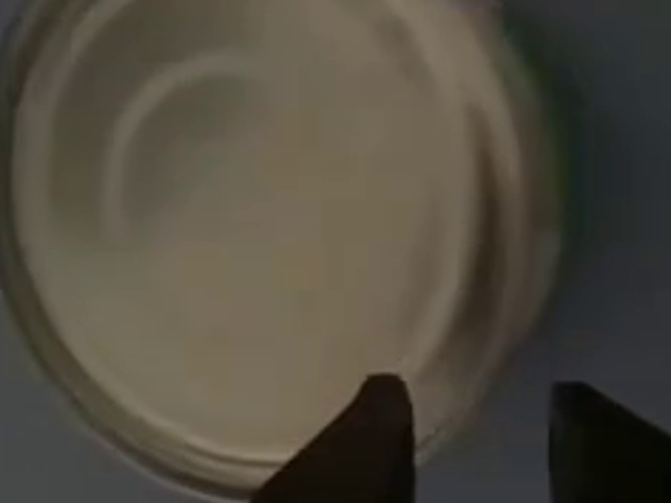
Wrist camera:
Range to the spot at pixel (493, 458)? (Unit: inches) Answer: Close to 6.0 inches.
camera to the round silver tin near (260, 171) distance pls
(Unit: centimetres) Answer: The camera is 13.4 centimetres from the round silver tin near (260, 171).
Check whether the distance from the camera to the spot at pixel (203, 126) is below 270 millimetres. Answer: yes
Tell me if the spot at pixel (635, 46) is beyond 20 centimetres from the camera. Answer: no
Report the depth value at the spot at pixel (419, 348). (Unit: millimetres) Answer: About 128 millimetres from the camera.
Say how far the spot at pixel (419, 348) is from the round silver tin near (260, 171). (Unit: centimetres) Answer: Best guess: 3.4 centimetres.
